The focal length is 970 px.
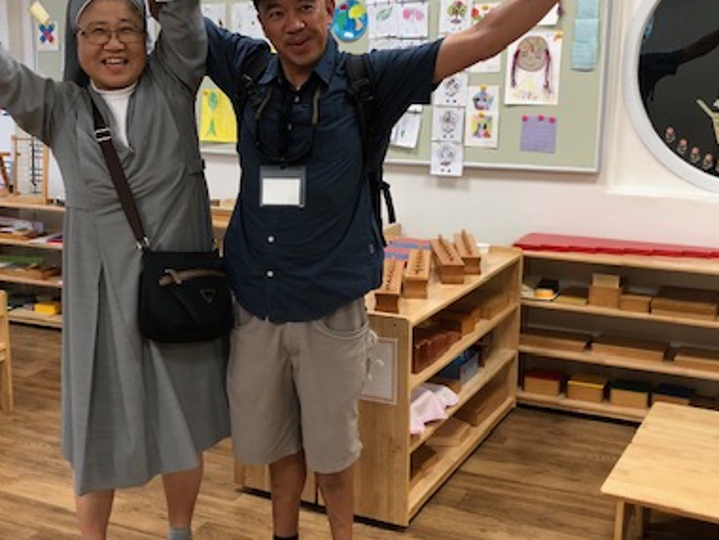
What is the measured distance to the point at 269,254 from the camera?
229 centimetres

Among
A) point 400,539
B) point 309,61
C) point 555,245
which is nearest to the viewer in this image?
point 309,61

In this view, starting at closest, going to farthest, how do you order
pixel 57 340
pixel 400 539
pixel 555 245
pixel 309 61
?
1. pixel 309 61
2. pixel 400 539
3. pixel 555 245
4. pixel 57 340

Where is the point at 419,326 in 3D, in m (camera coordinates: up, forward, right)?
(-0.20, 3.48, 0.21)

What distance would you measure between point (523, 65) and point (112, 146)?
240 cm

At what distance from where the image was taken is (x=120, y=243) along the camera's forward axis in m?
2.31

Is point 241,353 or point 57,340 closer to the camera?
point 241,353

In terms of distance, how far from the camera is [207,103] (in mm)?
4901

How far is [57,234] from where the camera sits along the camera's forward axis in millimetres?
5380

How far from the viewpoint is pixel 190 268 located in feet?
7.60

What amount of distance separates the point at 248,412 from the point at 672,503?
112 centimetres

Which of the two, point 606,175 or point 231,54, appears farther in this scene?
point 606,175

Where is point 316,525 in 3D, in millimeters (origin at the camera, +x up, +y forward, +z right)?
(-809, 3051, -136)

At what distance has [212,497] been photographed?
128 inches

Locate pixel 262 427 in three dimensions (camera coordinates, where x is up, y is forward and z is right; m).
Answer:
(-0.40, 2.44, -0.25)

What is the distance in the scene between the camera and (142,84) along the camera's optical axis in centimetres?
231

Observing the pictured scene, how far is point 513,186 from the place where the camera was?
4374 mm

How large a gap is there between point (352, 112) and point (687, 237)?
7.51 feet

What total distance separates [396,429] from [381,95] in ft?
3.79

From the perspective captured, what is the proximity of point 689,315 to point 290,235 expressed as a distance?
224cm

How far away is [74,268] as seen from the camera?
2330 mm

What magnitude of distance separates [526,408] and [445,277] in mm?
1037

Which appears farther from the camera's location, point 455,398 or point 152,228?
point 455,398
